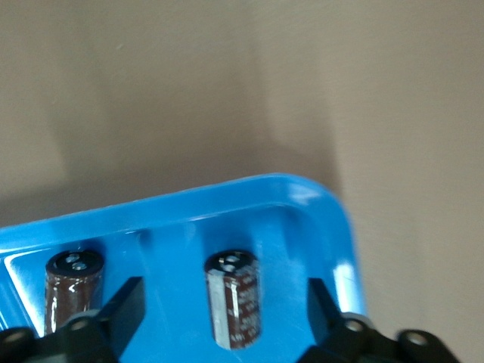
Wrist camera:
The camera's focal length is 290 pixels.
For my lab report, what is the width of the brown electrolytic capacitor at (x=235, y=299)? About 2.8cm
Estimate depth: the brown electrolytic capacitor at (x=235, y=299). About 15.8cm
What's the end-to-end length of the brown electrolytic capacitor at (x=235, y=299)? About 5.5cm
